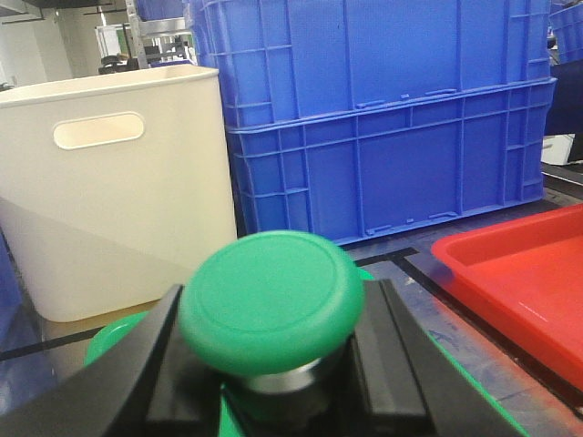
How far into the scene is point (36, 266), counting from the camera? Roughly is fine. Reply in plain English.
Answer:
The distance between the lens and point (36, 266) is 44 cm.
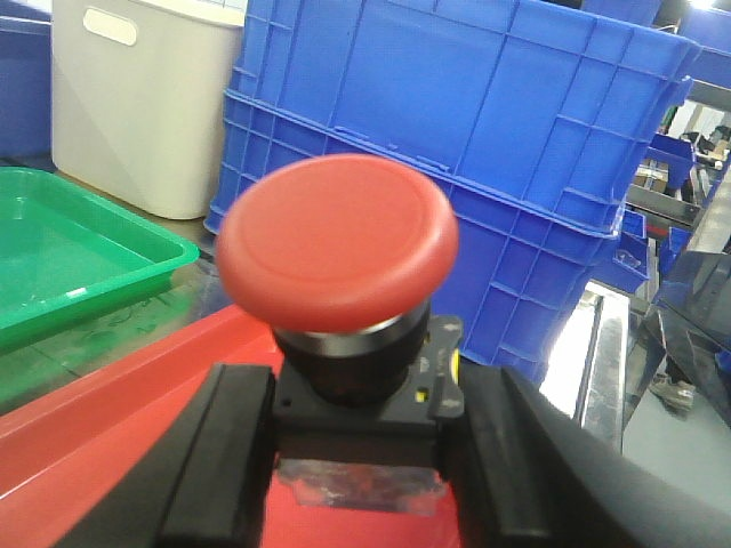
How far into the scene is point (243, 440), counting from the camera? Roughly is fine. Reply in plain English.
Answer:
The distance between the lens and point (243, 440) is 9 cm.
